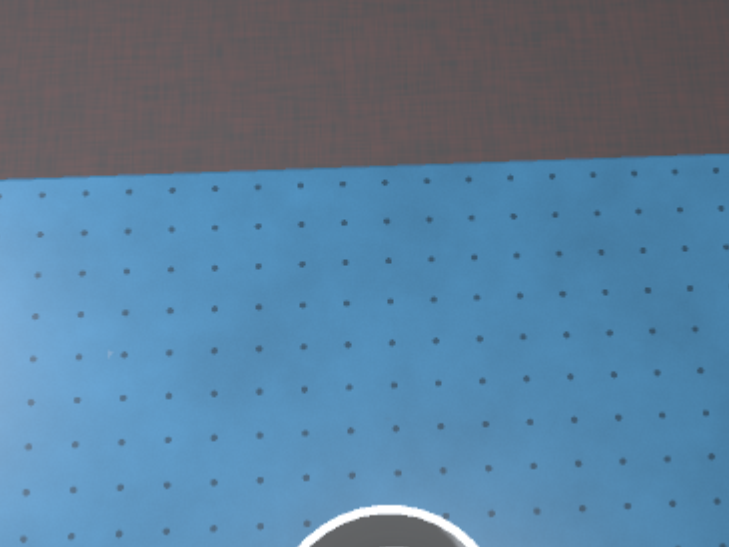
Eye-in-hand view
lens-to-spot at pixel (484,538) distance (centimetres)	47.5
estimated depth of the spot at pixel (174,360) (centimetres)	51.0
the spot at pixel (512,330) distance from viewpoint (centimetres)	50.8
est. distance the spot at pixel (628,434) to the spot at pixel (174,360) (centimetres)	20.6
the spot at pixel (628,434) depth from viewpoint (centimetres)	48.8
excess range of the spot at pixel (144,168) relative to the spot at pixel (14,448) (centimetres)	74.9
